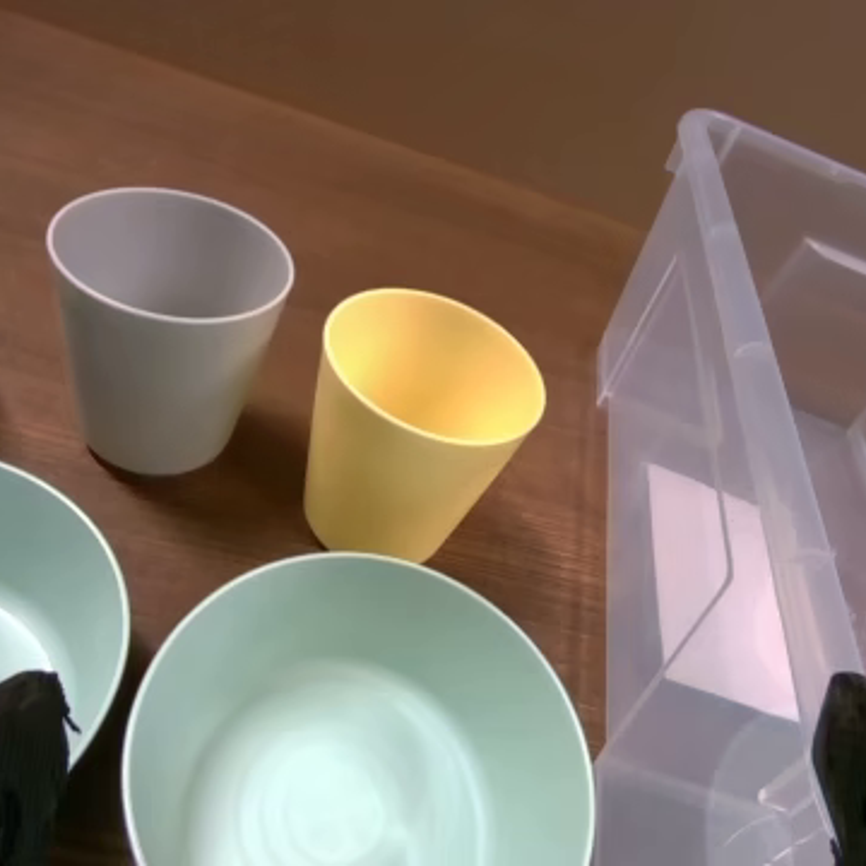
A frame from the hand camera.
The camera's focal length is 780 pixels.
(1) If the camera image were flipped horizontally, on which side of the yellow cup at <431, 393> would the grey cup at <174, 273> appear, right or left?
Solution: right
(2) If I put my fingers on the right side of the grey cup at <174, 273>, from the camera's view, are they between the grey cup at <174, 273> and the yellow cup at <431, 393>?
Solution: yes
